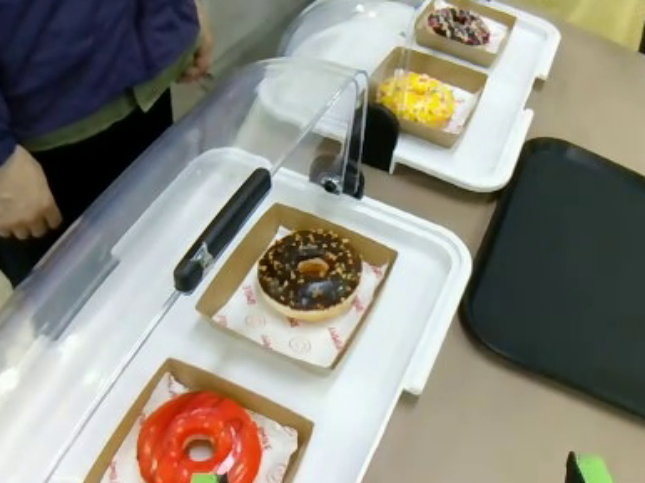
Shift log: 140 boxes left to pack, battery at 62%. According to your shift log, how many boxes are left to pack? 140 boxes
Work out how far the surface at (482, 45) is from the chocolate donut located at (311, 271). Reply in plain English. Just about 48.9 cm.
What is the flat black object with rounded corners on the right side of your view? An empty black tray
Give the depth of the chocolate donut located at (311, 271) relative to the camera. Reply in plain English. About 53.8 cm from the camera.
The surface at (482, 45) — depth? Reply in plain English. 82.8 cm, roughly.
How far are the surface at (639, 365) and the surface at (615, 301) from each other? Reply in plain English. Straight line: 7.6 cm.
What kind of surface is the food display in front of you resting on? It is resting on a plain brownish-grey tabletop.
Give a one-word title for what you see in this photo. Donuts
